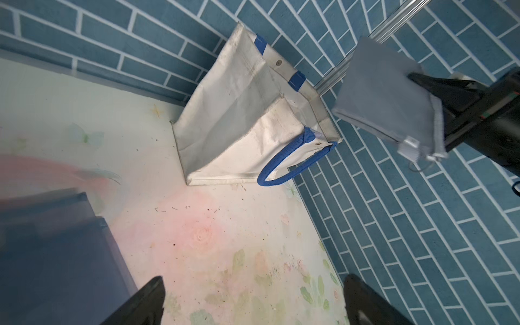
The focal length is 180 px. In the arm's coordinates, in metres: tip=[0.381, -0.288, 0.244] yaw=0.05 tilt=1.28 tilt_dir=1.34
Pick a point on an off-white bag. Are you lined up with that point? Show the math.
Off-white bag: pixel (234, 113)
Where the gripper would land, going straight down: (126, 313)
Error right in the image ≈ 0.023 m
Error up in the image ≈ 0.252 m
Image right, in the arm's axes = (cos(yaw), sin(yaw)) = (cos(0.05), sin(0.05)) = (0.999, 0.050)
Image up, in the arm's axes = (-sin(yaw), cos(yaw)) = (-0.050, 0.999)
Move = error right * image right + error up * image up = 0.023 * (0.999, 0.050) + 0.252 * (-0.050, 0.999) = (0.010, 0.253) m
New position = tip + move = (0.381, -0.288) + (0.010, 0.253) = (0.391, -0.035) m
Length of the move = sqrt(0.010^2 + 0.253^2) = 0.253 m
Lined up (within 0.02 m)? 0.253 >= 0.02, so no
